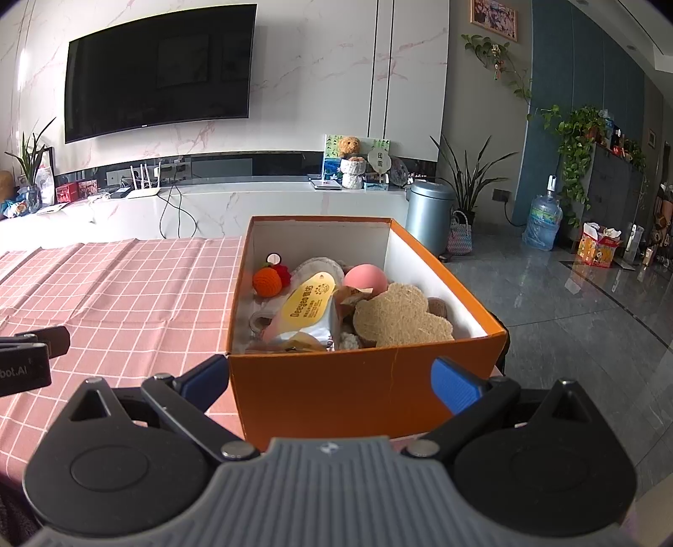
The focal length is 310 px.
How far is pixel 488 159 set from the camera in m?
1.925

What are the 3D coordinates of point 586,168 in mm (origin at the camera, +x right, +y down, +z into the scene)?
(2003, -912, 1749)

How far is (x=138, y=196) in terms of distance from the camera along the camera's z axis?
143.4cm

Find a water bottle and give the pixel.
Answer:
(543, 221)

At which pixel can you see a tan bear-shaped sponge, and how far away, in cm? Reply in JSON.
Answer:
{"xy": [402, 318], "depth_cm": 29.1}

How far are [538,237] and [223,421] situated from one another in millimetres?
2496

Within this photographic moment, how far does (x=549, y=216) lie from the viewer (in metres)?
1.919

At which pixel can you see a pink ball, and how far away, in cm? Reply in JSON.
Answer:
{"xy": [365, 279], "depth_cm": 34.8}

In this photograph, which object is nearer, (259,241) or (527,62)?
(259,241)

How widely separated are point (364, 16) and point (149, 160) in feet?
5.059

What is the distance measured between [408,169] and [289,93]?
0.867m

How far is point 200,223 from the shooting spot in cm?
155.8

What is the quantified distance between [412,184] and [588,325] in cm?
117.9

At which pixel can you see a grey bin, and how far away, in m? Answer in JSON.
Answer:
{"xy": [429, 215], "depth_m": 1.532}

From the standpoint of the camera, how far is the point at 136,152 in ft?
4.953

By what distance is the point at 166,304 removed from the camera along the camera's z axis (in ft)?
1.395

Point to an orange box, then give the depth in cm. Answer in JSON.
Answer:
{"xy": [362, 391], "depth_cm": 21.7}

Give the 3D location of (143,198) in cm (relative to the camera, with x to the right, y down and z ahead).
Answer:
(-100.8, -45.8, 142.0)

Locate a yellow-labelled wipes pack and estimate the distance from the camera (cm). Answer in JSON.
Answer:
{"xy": [309, 305], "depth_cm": 28.8}

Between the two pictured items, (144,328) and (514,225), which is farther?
(514,225)

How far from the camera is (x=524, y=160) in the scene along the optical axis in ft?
6.366

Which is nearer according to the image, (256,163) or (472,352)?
(472,352)

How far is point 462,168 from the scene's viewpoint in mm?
1923
